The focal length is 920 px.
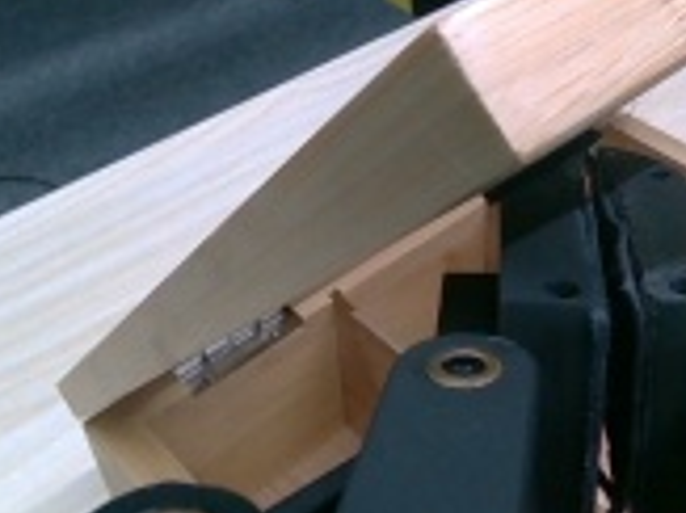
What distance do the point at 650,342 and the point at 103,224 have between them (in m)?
0.41

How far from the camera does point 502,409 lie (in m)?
0.07

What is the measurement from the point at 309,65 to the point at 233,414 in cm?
162.3

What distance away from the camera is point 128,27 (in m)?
2.02

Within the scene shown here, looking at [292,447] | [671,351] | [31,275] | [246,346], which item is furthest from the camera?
[31,275]

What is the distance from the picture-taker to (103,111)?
1.79 metres

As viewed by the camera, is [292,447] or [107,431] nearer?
[107,431]

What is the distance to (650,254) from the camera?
81mm

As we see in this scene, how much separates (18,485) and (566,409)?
0.31m

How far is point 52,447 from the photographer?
363 mm

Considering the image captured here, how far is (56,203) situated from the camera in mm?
472

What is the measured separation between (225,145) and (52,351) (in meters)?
0.15

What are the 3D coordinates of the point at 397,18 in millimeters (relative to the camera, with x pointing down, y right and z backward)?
(-521, 122, -1982)

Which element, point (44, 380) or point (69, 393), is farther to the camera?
point (44, 380)

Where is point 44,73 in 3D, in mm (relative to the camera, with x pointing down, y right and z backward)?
(-363, -575, -1895)

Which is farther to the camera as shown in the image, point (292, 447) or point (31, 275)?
point (31, 275)

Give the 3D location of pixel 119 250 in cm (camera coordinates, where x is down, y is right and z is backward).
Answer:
(-0.4, -9.9, -44.2)

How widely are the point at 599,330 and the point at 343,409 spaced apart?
268 mm

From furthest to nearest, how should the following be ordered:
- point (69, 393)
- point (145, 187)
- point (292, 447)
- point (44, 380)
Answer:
point (145, 187), point (44, 380), point (292, 447), point (69, 393)

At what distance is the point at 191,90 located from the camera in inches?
71.61

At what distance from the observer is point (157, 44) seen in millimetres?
1965

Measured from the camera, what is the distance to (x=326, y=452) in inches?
13.37
